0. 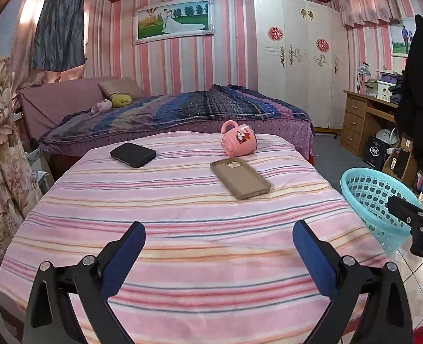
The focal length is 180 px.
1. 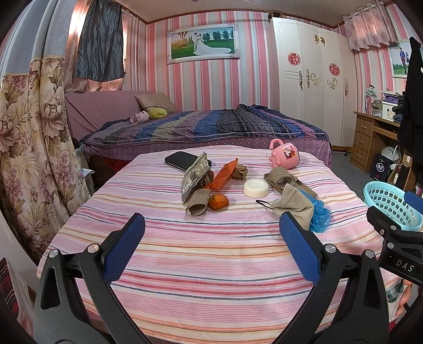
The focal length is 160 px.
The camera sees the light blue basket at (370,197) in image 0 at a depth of 36.2 centimeters.
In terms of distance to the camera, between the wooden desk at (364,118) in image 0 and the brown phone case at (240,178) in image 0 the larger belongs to the wooden desk.
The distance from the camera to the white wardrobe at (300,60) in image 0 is 190.5 centimeters.
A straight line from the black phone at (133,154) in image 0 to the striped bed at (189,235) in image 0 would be 33.0 centimeters long.
